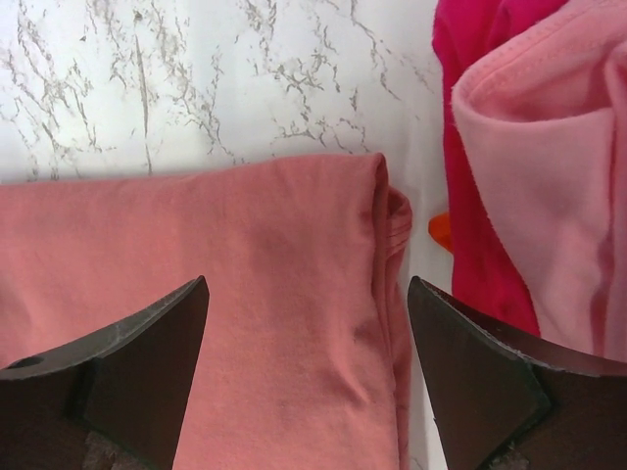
Can you tell how far the point at (x=562, y=136) is from the camera?
Options: 9.4 cm | 5.6 cm
-> 9.4 cm
Can you tell how far the point at (x=590, y=324) is from the camera?
Options: 24.6 cm | 2.3 cm | 11.2 cm | 5.1 cm
-> 11.2 cm
Can you tell how far the point at (x=234, y=273) is from the camera?
Options: 5.7 cm | 31.7 cm | 17.9 cm | 10.1 cm
-> 17.9 cm
Can you tell how far the point at (x=175, y=376) is from the camera?
Options: 5.9 cm | 1.6 cm | 11.4 cm | 3.1 cm
-> 11.4 cm
Can you tell how far the point at (x=435, y=151) is from the camera?
Options: 9.2 cm | 65.7 cm | 17.7 cm | 34.1 cm
-> 17.7 cm
Can you tell how far the point at (x=414, y=411) is from the camera?
Options: 4.4 cm | 2.1 cm | 9.4 cm | 19.9 cm
-> 19.9 cm
What's the camera's distance to the point at (x=300, y=257)?
Options: 8.7 cm | 17.9 cm
-> 17.9 cm
